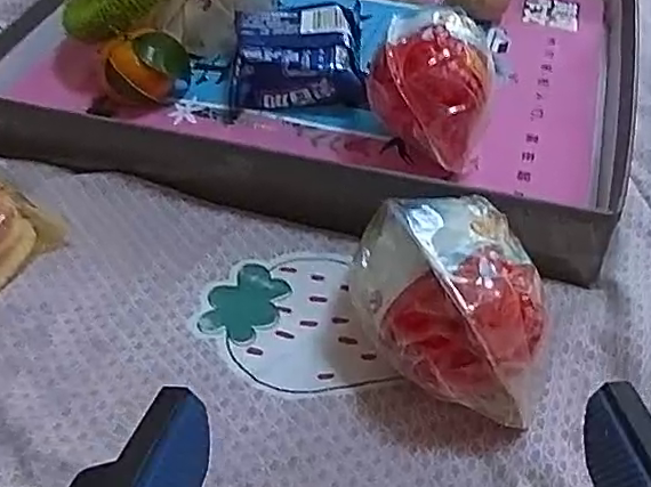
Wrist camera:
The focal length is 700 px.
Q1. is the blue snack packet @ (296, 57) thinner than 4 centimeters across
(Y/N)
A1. N.

